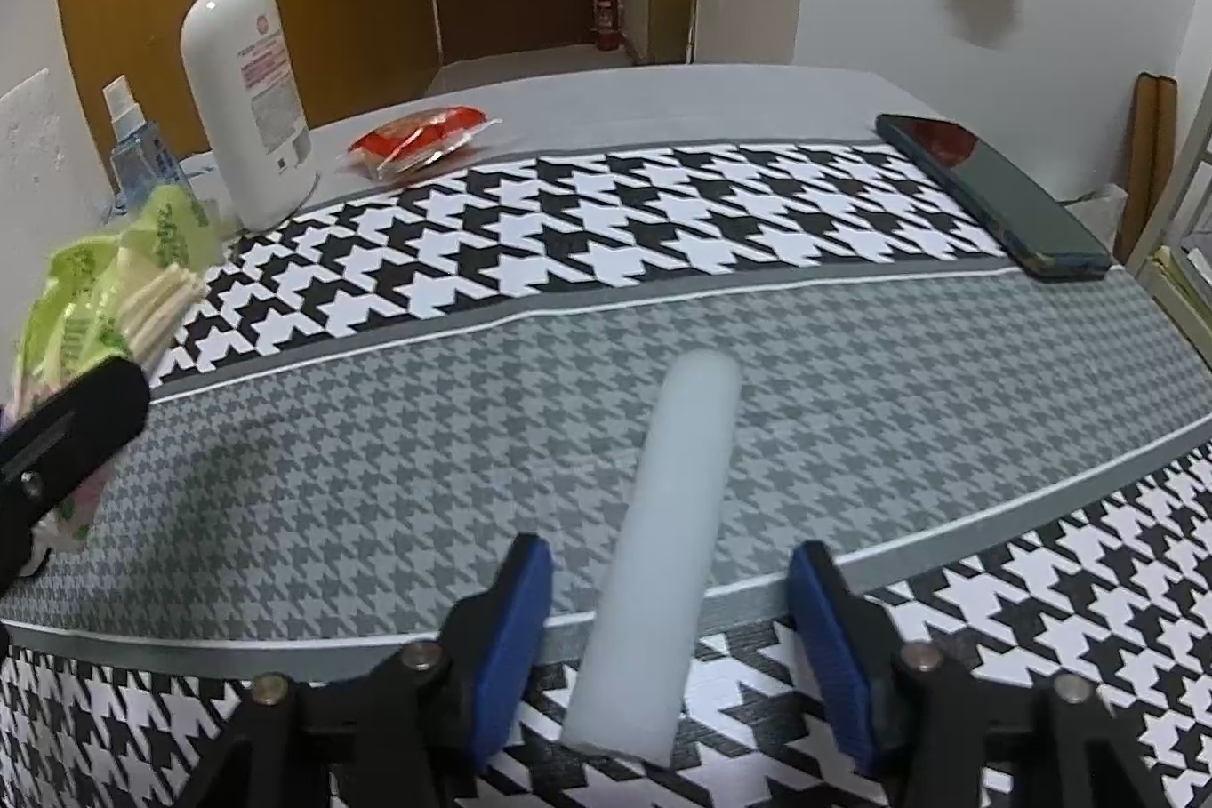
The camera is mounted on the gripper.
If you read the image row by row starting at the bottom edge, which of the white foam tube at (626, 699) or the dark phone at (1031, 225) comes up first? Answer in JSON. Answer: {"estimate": "the white foam tube"}
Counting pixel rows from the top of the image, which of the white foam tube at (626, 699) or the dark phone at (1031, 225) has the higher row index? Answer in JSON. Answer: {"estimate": "the white foam tube"}
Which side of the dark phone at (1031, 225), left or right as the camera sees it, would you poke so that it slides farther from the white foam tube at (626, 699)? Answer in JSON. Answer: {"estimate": "left"}
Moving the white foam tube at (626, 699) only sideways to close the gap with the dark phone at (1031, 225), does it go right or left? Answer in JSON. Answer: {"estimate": "right"}
